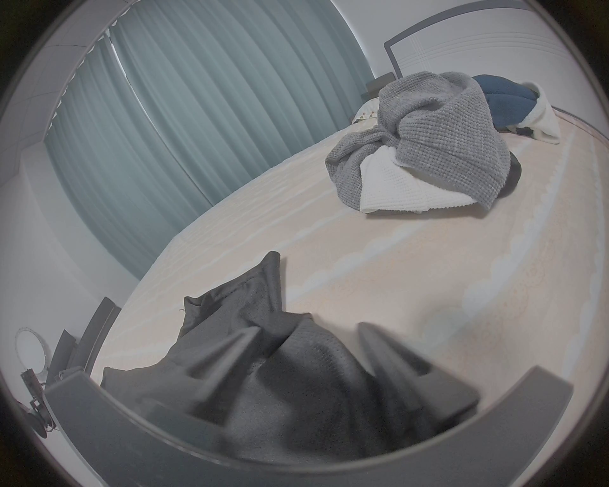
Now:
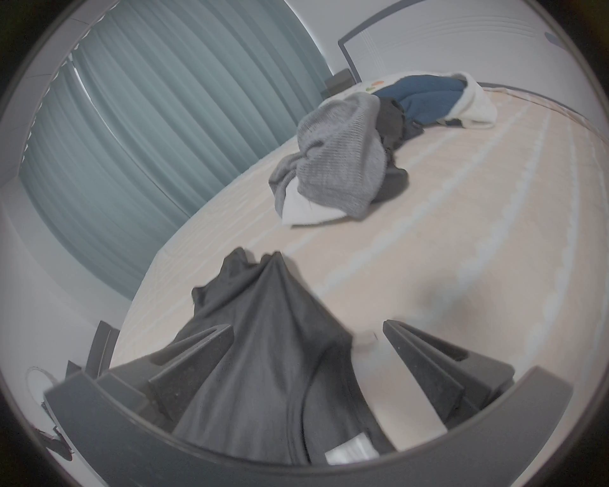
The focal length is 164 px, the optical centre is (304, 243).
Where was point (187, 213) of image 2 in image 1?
[211, 201]
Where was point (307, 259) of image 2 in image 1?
[417, 265]
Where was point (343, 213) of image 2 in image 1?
[471, 200]
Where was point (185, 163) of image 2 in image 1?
[215, 150]
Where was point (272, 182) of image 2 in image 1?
[331, 161]
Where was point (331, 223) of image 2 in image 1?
[441, 215]
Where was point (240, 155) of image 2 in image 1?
[273, 150]
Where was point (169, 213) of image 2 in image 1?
[192, 199]
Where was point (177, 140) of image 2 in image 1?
[210, 126]
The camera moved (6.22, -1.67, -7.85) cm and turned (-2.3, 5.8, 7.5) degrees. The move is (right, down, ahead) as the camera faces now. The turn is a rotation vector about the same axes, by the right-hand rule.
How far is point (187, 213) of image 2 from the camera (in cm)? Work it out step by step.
Match in image 1: (211, 201)
Lens distortion: too large to triangulate
Depth by eye ≈ 124.5 cm
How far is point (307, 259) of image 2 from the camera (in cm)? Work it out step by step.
Match in image 1: (417, 265)
Lens distortion: too large to triangulate
Depth by eye ≈ 18.2 cm
